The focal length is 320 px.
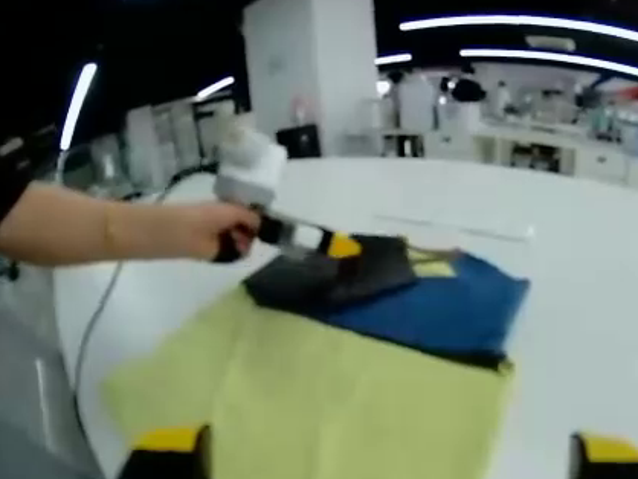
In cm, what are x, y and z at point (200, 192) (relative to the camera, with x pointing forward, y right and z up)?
(125.8, -49.2, 20.0)

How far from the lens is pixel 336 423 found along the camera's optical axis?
20.8 centimetres

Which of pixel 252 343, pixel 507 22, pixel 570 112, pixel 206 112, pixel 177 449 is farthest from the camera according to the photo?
pixel 206 112

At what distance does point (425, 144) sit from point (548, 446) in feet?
8.185

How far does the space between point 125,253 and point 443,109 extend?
8.068ft

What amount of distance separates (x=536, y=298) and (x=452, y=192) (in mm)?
449

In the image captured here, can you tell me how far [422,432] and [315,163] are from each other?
1.266m

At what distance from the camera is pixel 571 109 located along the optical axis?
4.068m

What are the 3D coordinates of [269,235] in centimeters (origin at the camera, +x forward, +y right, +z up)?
(33.7, -5.3, 0.5)

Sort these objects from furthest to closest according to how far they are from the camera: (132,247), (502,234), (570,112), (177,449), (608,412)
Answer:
(570,112)
(502,234)
(132,247)
(608,412)
(177,449)

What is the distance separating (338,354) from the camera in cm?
27.9

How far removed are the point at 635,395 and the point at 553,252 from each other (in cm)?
27.9

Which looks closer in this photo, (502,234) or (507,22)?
(502,234)

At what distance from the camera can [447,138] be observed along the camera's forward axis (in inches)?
87.83

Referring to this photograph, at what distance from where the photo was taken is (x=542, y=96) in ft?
14.493

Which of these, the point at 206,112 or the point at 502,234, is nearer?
the point at 502,234

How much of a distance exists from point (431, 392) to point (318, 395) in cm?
9.1

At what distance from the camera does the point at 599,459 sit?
49 millimetres

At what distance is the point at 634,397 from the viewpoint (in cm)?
13.9

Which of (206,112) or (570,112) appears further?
(206,112)

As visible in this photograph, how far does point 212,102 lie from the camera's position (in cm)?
591.6

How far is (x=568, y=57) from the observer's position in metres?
4.009

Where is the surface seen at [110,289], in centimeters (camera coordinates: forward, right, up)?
(53.3, -41.8, -7.7)
